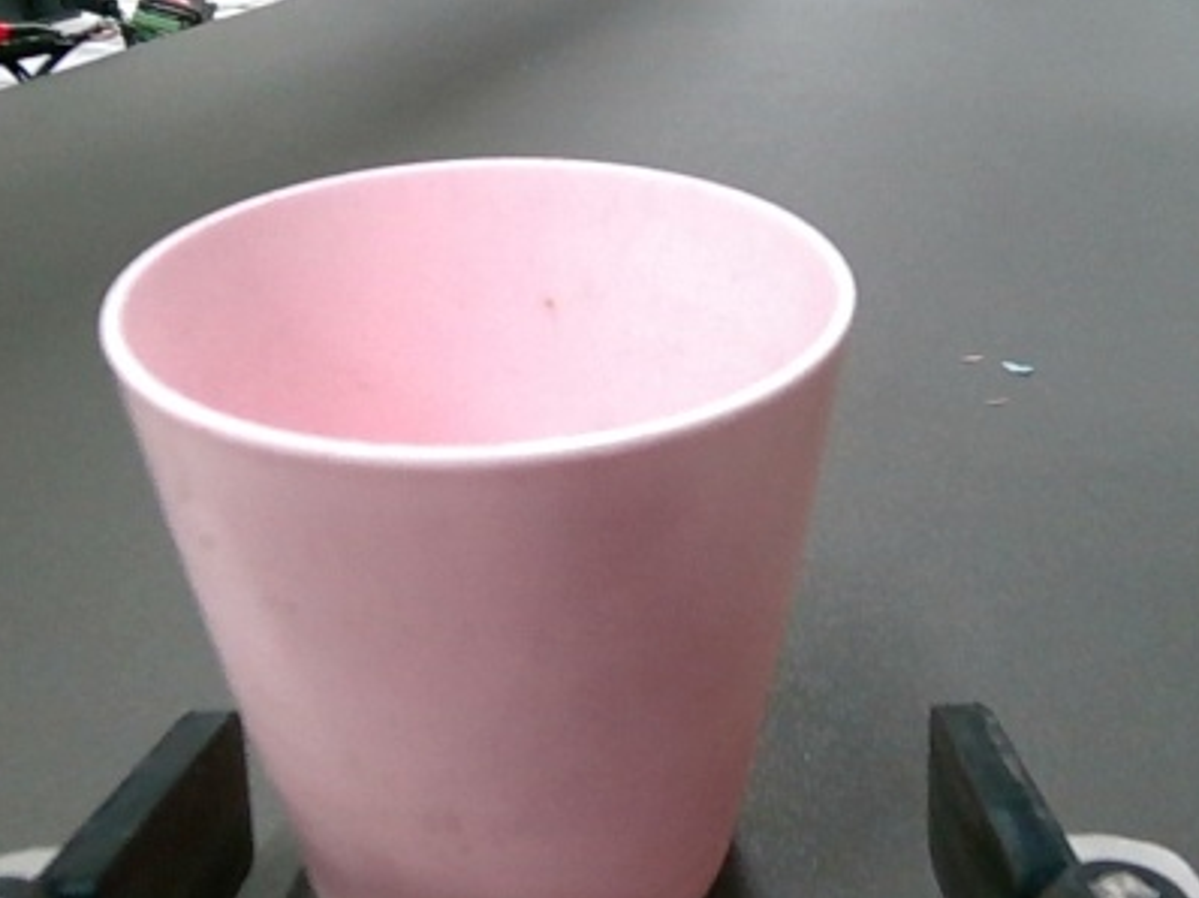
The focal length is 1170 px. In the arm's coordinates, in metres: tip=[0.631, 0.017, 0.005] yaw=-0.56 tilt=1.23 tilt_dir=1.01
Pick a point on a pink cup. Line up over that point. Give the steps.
Pink cup: at (483, 423)
Going straight down, the gripper lands at: (596, 792)
Error right in the picture: about -0.015 m
Error up in the picture: about 0.020 m
Picture right, in the arm's axes = (cos(yaw), sin(yaw)) = (cos(-0.56), sin(-0.56)) = (0.847, -0.531)
Picture up, in the arm's axes = (-sin(yaw), cos(yaw)) = (0.531, 0.847)
Move = error right * picture right + error up * picture up = -0.015 * (0.847, -0.531) + 0.020 * (0.531, 0.847) = (-0.002, 0.025) m
Target = tip + move = (0.631, 0.017) + (-0.002, 0.025) = (0.629, 0.042) m
Length of the move = sqrt((-0.002)^2 + 0.025^2) = 0.025 m
Already lined up (within 0.02 m)? 0.025 >= 0.02, so no
